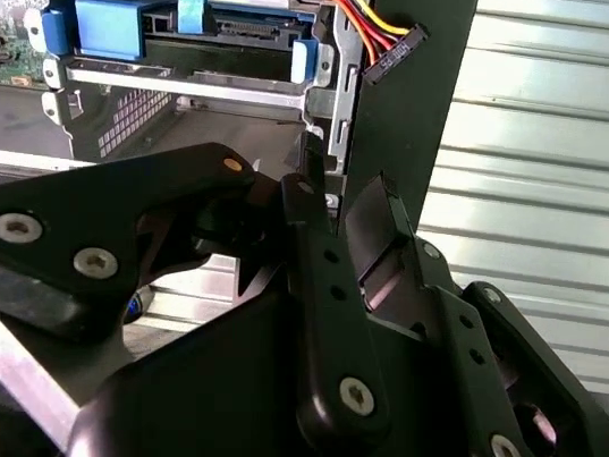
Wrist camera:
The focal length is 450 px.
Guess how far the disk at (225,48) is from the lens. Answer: ~18.6 centimeters
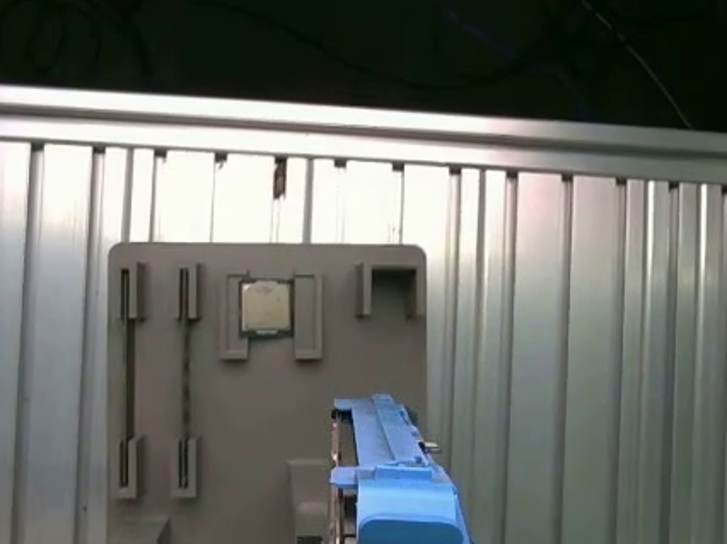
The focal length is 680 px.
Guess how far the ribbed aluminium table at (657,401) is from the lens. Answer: ~47.6 centimeters
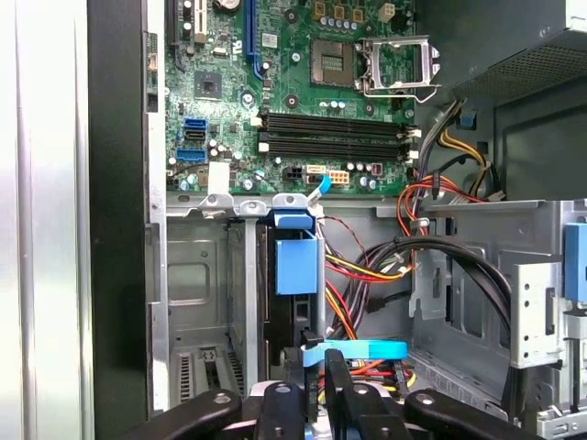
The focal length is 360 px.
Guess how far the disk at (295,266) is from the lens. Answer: ~17.2 centimeters
